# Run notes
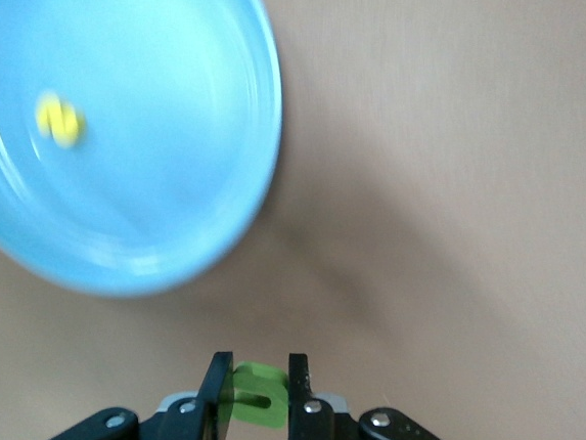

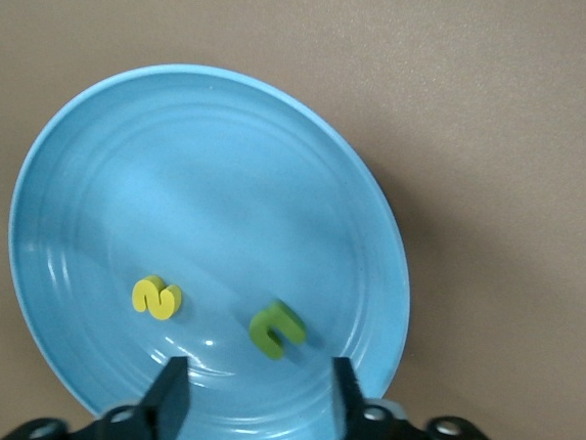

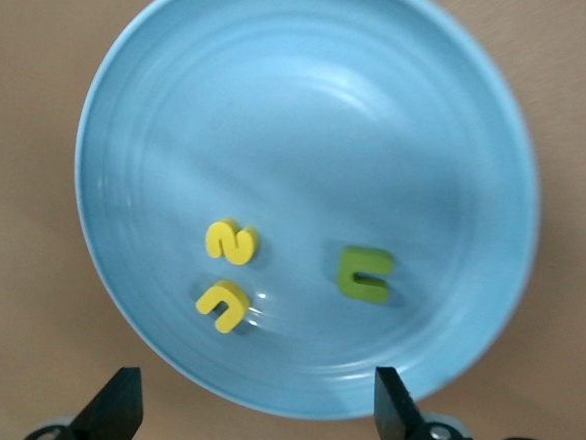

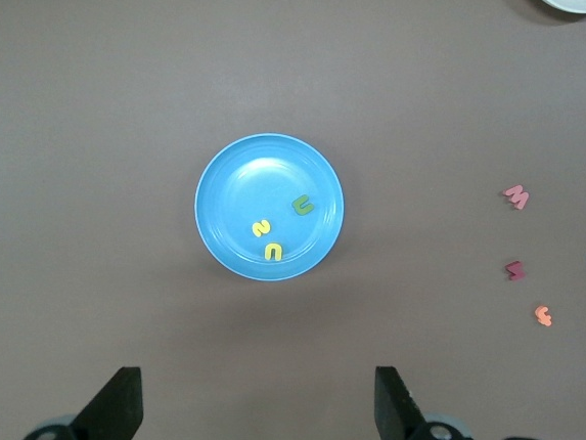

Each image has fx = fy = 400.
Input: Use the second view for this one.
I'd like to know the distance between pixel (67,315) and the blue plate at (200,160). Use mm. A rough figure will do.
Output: ~116 mm
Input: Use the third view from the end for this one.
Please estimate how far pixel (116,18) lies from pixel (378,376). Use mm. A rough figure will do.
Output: ~203 mm
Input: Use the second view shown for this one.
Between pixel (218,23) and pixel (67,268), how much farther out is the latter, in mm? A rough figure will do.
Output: ~31 mm
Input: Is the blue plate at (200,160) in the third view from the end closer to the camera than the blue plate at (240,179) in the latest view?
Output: Yes
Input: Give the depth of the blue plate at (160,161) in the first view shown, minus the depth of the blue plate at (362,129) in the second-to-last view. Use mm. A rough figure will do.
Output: 49 mm
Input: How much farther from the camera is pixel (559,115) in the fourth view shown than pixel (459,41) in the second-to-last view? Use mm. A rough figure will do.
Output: 432 mm
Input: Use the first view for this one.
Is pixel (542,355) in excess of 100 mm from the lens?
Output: Yes
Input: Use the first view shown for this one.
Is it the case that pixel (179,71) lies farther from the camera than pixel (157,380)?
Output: No
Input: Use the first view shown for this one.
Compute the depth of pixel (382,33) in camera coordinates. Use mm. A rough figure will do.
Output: ~191 mm
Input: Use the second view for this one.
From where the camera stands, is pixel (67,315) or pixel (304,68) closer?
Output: Pixel (304,68)
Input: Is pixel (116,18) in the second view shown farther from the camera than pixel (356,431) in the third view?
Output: No
